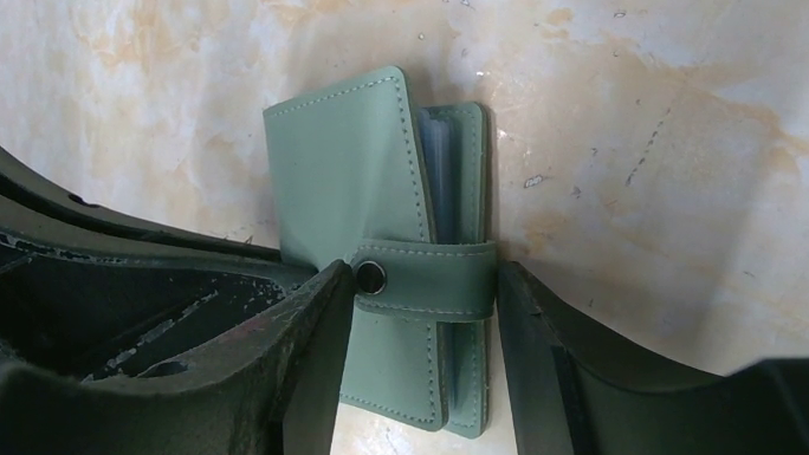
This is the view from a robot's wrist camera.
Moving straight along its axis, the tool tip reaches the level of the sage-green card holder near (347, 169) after 3 centimetres.
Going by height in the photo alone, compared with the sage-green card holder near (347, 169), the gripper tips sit lower.
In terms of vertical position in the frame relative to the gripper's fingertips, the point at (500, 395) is further down.
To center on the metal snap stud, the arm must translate left.
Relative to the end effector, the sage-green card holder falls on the left.
